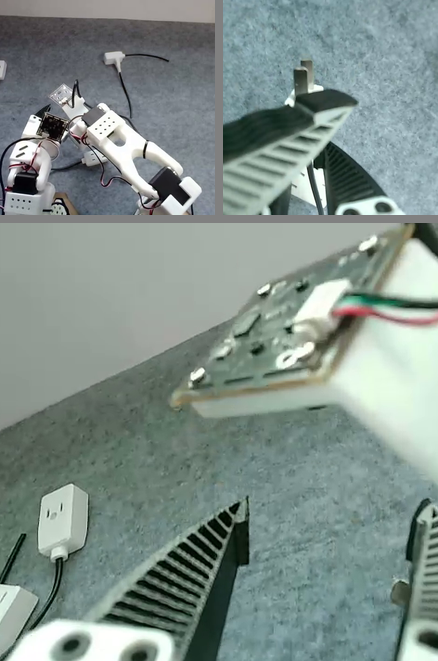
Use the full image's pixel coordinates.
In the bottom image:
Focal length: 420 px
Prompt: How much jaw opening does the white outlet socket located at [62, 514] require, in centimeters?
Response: 3.7 centimeters

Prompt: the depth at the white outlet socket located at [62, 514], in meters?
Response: Depth: 0.300 meters.

